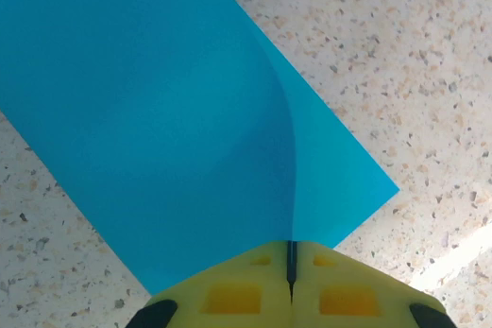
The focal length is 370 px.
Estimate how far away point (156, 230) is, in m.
0.135
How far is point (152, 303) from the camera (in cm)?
6.1
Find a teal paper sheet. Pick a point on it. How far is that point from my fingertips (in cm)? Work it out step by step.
Where the fingertips would meet: pixel (292, 261), depth ≈ 9.3 cm
Teal paper sheet: pixel (176, 126), depth ≈ 13.7 cm
Forward = object depth − fingertip depth = 13.7 − 9.3 = 4.4 cm
Right of the fingertips ≈ -4.3 cm
Down from the fingertips ≈ -3.4 cm
Total distance = √(forward² + right² + down²) = √(4.4² + (-4.3)² + (-3.4)²) = 7.0 cm
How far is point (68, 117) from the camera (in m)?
0.137
